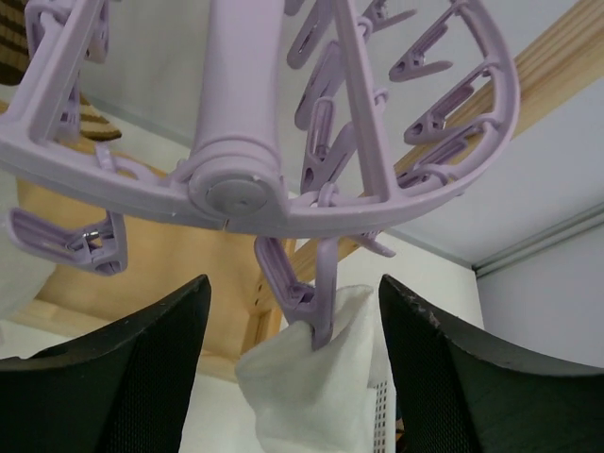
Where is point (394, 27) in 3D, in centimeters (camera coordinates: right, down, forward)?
(11.3, -24.8, 45.0)

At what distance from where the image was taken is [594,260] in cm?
67.8

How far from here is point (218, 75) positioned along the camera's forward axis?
117 millimetres

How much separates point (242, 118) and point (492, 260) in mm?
884

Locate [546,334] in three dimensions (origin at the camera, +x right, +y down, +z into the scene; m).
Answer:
(0.474, 0.203, 0.707)

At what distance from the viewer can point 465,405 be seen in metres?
0.071

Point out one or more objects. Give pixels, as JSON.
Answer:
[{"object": "white sock", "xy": [316, 392]}, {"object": "peg", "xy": [311, 293]}, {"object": "hanger", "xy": [236, 179]}]

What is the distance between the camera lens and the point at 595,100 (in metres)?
0.513

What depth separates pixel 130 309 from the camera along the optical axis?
464mm

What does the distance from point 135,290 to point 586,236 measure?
79.9 cm

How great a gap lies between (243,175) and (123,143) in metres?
0.560

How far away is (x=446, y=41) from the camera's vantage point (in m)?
0.467

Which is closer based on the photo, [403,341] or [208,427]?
[403,341]

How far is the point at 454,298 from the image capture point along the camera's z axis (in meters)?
0.777

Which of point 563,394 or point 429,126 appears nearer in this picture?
point 563,394

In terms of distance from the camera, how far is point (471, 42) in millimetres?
463

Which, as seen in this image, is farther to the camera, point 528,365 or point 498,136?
point 498,136

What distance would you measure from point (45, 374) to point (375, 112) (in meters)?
0.136
